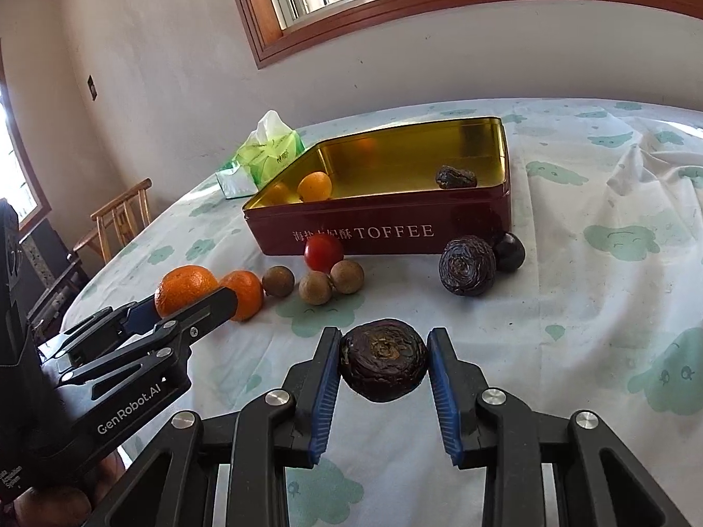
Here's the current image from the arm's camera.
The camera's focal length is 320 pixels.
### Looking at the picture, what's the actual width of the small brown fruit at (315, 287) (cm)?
2.3

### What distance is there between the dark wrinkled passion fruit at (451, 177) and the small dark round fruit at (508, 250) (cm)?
10.4

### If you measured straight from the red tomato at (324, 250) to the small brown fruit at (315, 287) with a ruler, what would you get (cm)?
3.7

